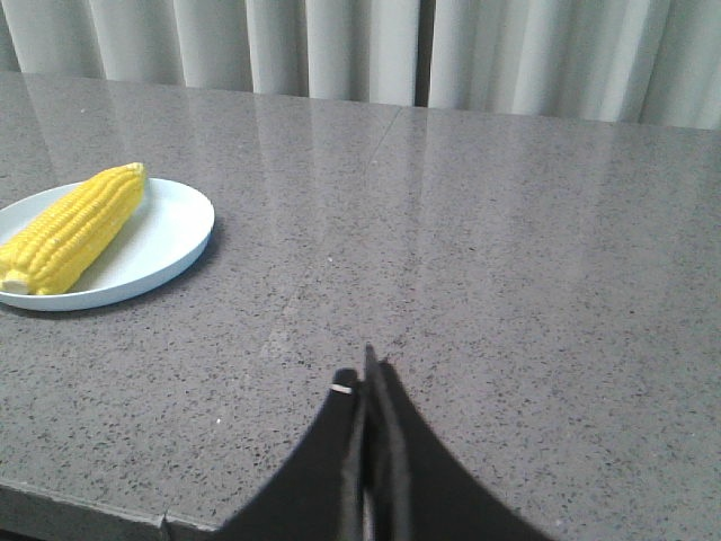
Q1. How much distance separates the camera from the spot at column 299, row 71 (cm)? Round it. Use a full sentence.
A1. Along the camera's viewing axis, the spot at column 299, row 71 is 83 cm out.

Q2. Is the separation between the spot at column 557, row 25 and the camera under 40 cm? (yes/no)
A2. no

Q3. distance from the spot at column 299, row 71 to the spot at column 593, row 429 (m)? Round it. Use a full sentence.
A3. A straight line from the spot at column 299, row 71 to the spot at column 593, row 429 would be 0.68 m long.

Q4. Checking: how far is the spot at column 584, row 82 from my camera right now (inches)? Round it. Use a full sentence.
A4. The spot at column 584, row 82 sits 29 in from the camera.

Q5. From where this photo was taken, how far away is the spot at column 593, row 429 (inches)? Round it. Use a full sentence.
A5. Seen from the camera, the spot at column 593, row 429 lies at a depth of 12 in.

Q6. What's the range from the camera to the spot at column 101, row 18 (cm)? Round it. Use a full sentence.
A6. From the lens, the spot at column 101, row 18 is about 82 cm away.

